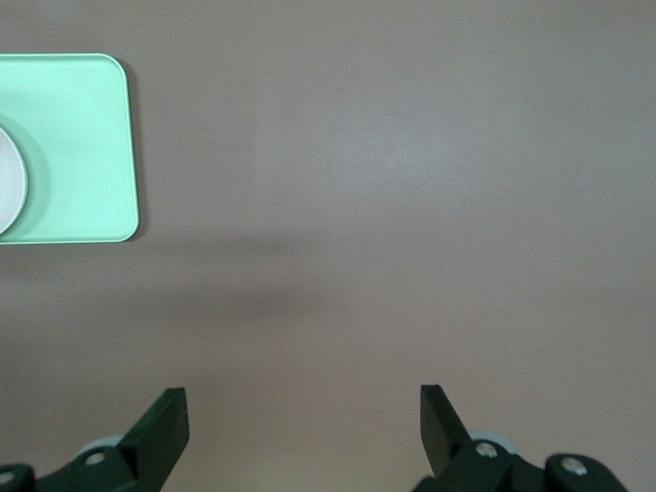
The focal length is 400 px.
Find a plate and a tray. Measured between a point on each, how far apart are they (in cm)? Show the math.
Plate: pixel (12, 168), depth: about 57.6 cm
Tray: pixel (65, 103), depth: about 56.5 cm
Offset across the image: about 12.5 cm
Depth offset = 57.6 - 56.5 = 1.1 cm
Distance = sqrt(offset across the image^2 + depth offset^2) = sqrt(12.5^2 + 1.1^2) = 12.5 cm
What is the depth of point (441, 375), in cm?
63.6
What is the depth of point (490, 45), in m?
0.56
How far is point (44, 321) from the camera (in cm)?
61.6
